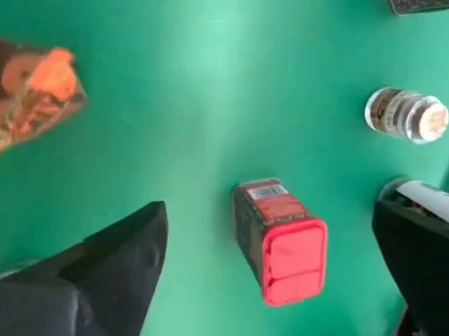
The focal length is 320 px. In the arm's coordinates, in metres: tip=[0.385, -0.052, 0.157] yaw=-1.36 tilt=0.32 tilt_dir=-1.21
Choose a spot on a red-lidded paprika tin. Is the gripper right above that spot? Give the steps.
Red-lidded paprika tin: pixel (281, 233)
Spot straight below the gripper: (197, 126)
Gap right in the image ~ 0.041 m
Gap up in the image ~ -0.061 m
Image right, in the arm's axes = (cos(yaw), sin(yaw)) = (cos(-1.36), sin(-1.36)) = (0.209, -0.978)
Image up, in the arm's axes = (-sin(yaw), cos(yaw)) = (0.978, 0.209)
Move = gap right * image right + gap up * image up = 0.041 * (0.209, -0.978) + (-0.061) * (0.978, 0.209) = (-0.051, -0.053) m
Target = tip + move = (0.385, -0.052) + (-0.051, -0.053) = (0.334, -0.105) m
Length of the move = sqrt((-0.051)**2 + (-0.053)**2) = 0.074 m
Lined up (within 0.02 m)? 0.074 >= 0.02, so no
